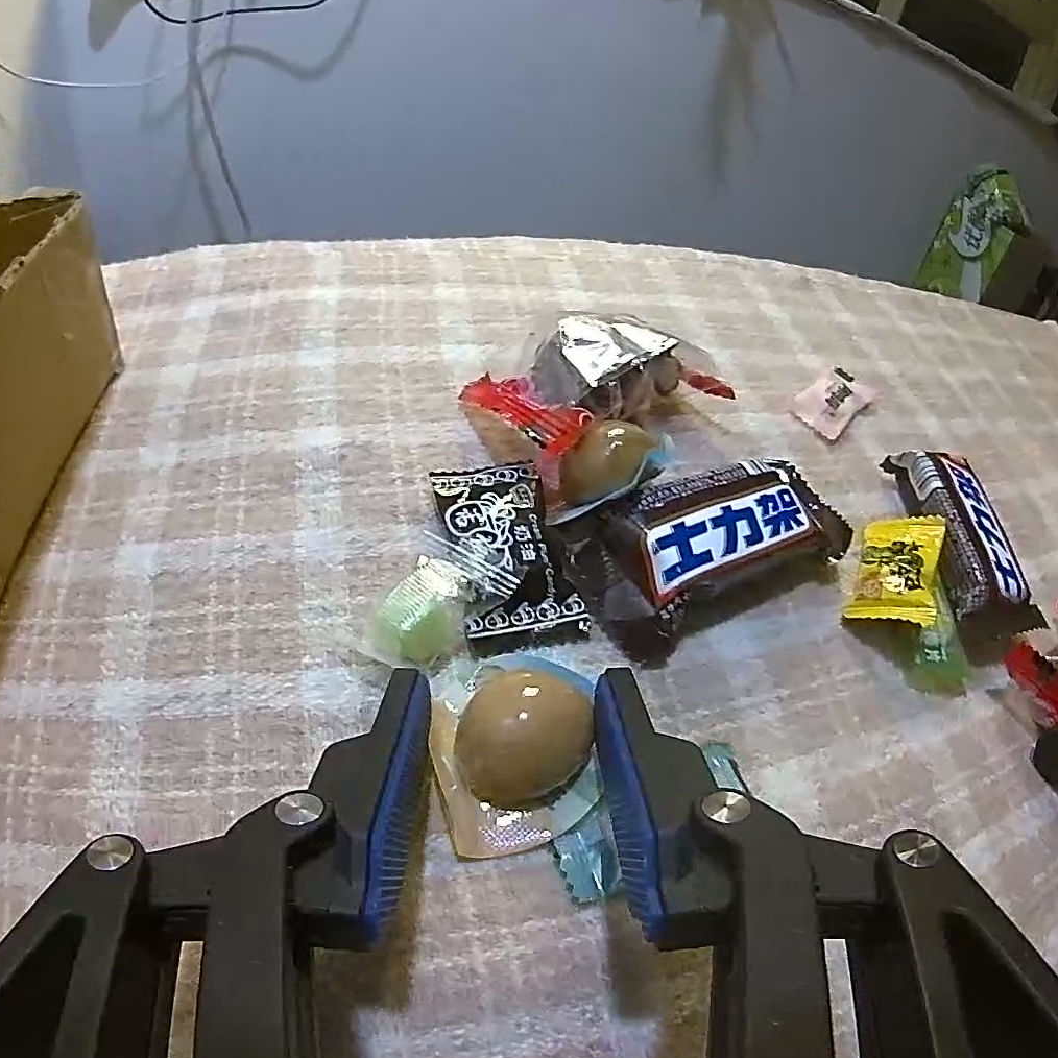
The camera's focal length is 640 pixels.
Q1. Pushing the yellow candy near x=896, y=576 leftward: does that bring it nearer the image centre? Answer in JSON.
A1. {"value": "yes"}

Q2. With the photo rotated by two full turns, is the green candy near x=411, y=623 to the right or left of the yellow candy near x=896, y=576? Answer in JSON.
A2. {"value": "left"}

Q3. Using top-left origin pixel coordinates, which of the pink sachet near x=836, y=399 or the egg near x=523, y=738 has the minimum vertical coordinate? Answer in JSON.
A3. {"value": "the pink sachet"}

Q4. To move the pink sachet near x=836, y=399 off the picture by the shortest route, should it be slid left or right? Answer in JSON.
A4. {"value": "right"}

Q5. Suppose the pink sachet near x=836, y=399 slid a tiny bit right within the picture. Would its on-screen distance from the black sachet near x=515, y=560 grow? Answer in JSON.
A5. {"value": "yes"}

